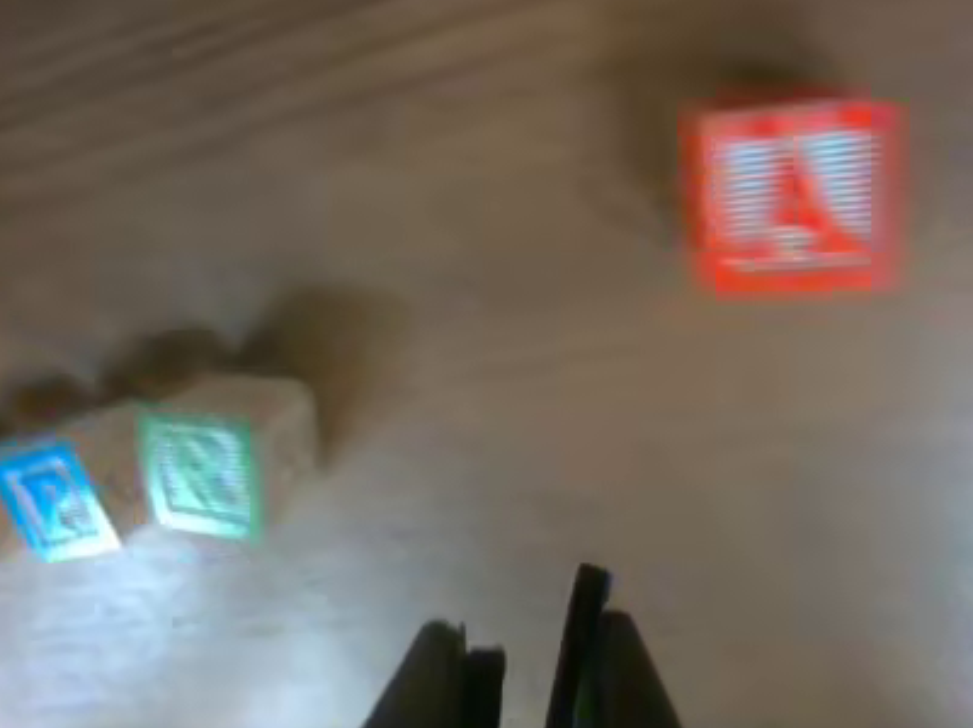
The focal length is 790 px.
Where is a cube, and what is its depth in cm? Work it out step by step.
Pixel: (792, 192)
Opposite edges: (791, 96), (797, 292)
Size in pixels = √((797 − 791)² + (292 − 96)²) = 196 px
Actual size ≈ 3.3 cm
Depth = focal length × actual size ÷ size in pixels = 790 × 3.3 ÷ 196 = 13.3 cm
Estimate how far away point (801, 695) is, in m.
0.198
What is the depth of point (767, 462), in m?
0.179
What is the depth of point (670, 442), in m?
0.183
